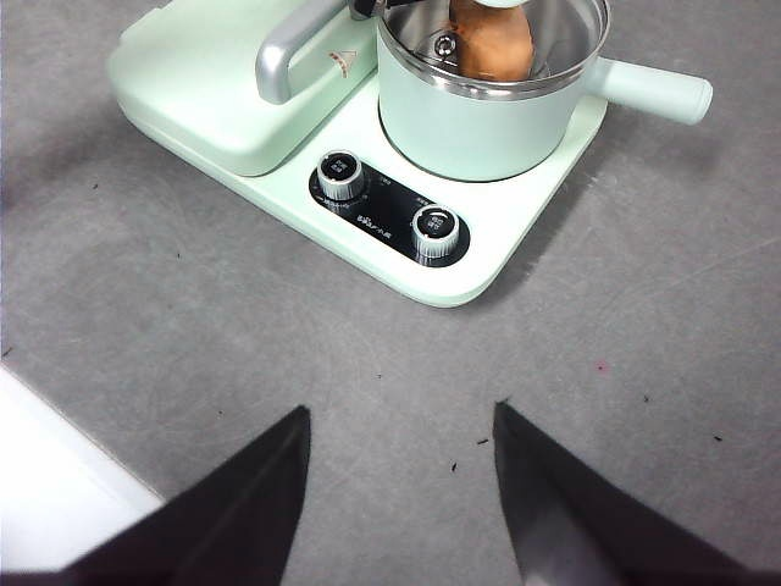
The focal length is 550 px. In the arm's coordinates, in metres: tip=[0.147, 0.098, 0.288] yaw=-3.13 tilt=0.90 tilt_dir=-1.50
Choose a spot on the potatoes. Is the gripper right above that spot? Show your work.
Potatoes: at (492, 40)
Spot straight below the gripper: (423, 547)
Offset right in the image ≈ 0.051 m
Offset up in the image ≈ 0.293 m
Image right, in the arm's axes = (cos(yaw), sin(yaw)) = (cos(-3.13), sin(-3.13)) = (-1.000, -0.012)
Image up, in the arm's axes = (-sin(yaw), cos(yaw)) = (0.012, -1.000)
Move = offset right · image right + offset up · image up = 0.051 · (-1.000, -0.012) + 0.293 · (0.012, -1.000) = (-0.047, -0.294) m
New position = tip + move = (0.147, 0.098) + (-0.047, -0.294) = (0.100, -0.196) m
Length of the move = √((-0.047)² + (-0.294)²) = 0.298 m
Lined up (within 0.02 m)? 0.298 ≥ 0.02, so no
